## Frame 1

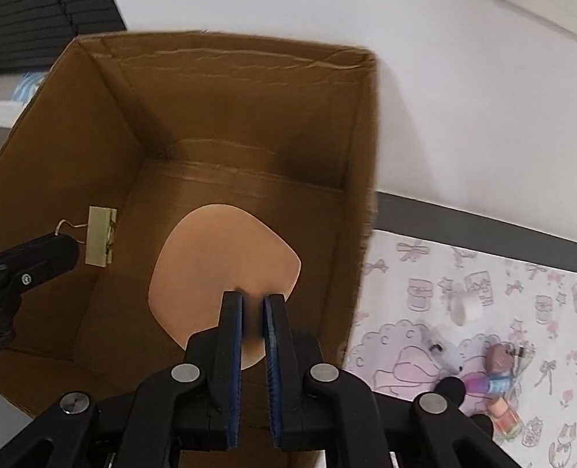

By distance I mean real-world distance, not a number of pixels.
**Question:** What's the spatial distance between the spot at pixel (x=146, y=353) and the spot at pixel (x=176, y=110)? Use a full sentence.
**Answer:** The straight-line distance between the spot at pixel (x=146, y=353) and the spot at pixel (x=176, y=110) is 27.2 cm.

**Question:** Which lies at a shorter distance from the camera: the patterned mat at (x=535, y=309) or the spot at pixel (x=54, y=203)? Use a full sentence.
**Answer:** The nearer to the camera, of the patterned mat at (x=535, y=309) and the spot at pixel (x=54, y=203), is the spot at pixel (x=54, y=203).

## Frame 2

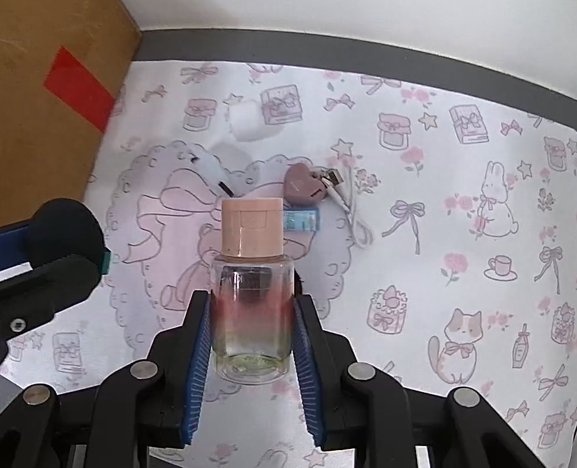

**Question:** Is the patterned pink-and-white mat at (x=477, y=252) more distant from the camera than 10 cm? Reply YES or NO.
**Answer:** YES.

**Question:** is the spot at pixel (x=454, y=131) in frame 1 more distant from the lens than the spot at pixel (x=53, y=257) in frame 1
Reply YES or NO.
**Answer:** YES.

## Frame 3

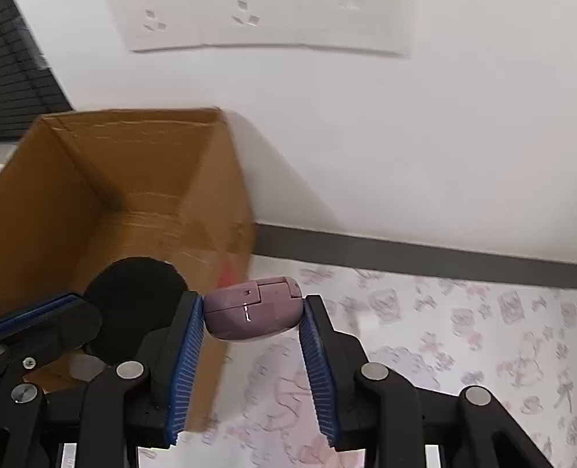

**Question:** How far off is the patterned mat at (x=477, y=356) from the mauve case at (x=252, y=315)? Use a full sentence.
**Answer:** The mauve case at (x=252, y=315) and the patterned mat at (x=477, y=356) are 40.3 cm apart.

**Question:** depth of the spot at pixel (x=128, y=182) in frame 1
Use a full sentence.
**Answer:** From where the picture was taken, the spot at pixel (x=128, y=182) in frame 1 is about 41.4 cm away.

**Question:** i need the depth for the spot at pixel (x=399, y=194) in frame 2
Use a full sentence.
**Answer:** The z-distance from the camera to the spot at pixel (x=399, y=194) in frame 2 is 30.1 cm.

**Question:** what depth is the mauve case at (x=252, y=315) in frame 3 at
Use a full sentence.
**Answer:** Looking through the camera, the mauve case at (x=252, y=315) in frame 3 is about 11.1 cm away.

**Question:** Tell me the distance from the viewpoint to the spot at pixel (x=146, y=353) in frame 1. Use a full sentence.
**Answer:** The camera's distance to the spot at pixel (x=146, y=353) in frame 1 comes out to 35.6 cm.

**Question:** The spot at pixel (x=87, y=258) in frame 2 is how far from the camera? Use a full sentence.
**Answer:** Judging by eye, the spot at pixel (x=87, y=258) in frame 2 is 11.7 cm from the camera.

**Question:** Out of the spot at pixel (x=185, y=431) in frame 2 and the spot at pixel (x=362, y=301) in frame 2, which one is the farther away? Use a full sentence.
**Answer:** Comparing the spot at pixel (x=185, y=431) in frame 2 with the spot at pixel (x=362, y=301) in frame 2, the object at greater depth is the spot at pixel (x=362, y=301) in frame 2.

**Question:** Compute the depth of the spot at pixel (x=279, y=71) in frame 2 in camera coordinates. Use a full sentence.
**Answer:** The camera is separated from the spot at pixel (x=279, y=71) in frame 2 by 33.4 cm.

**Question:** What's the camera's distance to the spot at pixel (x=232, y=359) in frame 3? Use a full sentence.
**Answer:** The camera is separated from the spot at pixel (x=232, y=359) in frame 3 by 41.9 cm.

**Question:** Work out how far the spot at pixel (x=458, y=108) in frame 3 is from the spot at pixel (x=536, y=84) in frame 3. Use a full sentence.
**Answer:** The segment joining the spot at pixel (x=458, y=108) in frame 3 and the spot at pixel (x=536, y=84) in frame 3 has a length of 8.2 cm.

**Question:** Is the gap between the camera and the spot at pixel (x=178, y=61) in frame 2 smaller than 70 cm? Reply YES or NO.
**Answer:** YES.

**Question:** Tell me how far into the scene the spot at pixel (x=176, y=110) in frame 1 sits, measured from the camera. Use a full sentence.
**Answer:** The spot at pixel (x=176, y=110) in frame 1 is at a depth of 35.6 cm.

